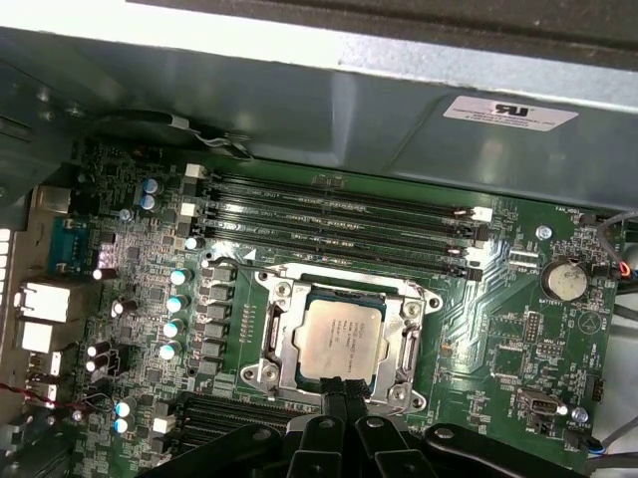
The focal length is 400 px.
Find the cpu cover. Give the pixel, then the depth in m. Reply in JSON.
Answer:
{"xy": [409, 340], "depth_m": 0.209}

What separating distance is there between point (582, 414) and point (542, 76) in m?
0.215

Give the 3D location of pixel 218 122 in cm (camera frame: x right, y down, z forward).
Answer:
(-4.4, -5.4, 17.4)

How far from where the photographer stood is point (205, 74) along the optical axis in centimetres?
11.7

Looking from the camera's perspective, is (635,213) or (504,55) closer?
(504,55)

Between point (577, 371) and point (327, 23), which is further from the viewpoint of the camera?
point (577, 371)

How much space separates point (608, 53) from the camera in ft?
0.212

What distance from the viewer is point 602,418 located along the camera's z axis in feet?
0.734

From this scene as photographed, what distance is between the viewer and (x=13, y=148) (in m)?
0.148

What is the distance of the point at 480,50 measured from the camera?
65 millimetres

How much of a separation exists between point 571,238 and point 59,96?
0.820ft

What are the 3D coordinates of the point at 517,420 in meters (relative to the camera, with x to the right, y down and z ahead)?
(0.109, 0.097, 0.213)

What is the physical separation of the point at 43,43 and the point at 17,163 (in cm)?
6.7

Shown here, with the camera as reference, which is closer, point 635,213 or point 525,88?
point 525,88

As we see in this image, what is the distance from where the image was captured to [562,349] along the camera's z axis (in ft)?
0.695

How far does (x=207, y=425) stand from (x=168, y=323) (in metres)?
0.061

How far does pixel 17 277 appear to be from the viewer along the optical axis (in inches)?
7.55

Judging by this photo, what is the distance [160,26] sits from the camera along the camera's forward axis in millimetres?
68
